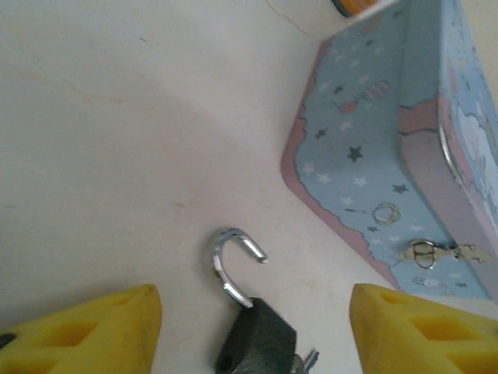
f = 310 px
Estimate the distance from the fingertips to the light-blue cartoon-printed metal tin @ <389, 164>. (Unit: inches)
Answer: 3.0 in
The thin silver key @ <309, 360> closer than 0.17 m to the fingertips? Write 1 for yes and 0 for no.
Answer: 1
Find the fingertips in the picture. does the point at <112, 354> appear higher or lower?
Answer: lower
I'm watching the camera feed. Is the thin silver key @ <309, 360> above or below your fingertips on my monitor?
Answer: below
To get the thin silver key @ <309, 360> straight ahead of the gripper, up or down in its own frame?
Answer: down
